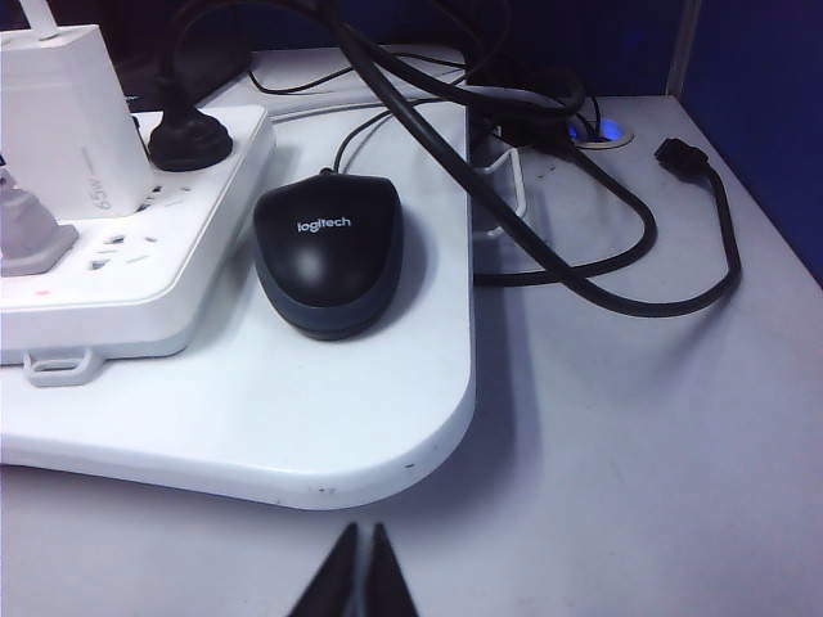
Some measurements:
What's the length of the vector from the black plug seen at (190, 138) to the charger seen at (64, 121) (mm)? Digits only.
61

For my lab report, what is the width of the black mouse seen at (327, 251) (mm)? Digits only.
56

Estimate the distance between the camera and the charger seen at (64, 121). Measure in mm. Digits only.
215

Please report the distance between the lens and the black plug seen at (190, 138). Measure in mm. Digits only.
269

